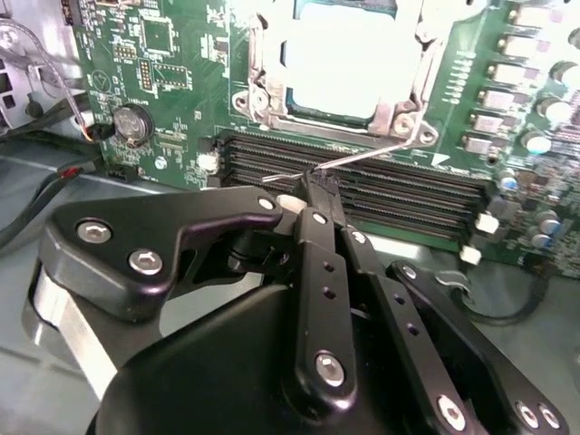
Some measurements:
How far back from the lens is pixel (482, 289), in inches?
7.3 inches.

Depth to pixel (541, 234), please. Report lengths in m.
0.174 metres.

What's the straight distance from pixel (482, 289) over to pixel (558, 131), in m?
0.082 metres.

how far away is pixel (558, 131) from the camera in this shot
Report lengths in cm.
15.4 centimetres.

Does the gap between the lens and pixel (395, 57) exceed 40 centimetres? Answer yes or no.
No.

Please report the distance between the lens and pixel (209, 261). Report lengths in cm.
10.7 centimetres.

